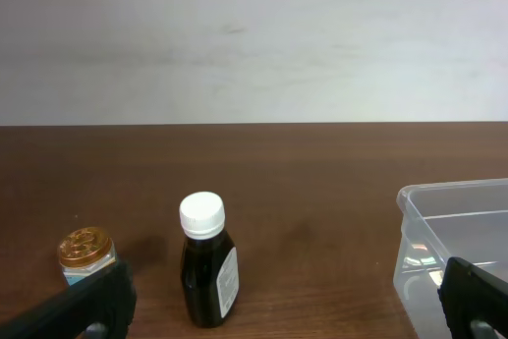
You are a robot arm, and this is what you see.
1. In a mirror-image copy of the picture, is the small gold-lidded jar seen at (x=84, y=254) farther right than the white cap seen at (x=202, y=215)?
Yes
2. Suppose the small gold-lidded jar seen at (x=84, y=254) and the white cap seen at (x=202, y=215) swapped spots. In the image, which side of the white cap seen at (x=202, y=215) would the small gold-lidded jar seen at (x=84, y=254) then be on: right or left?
Right
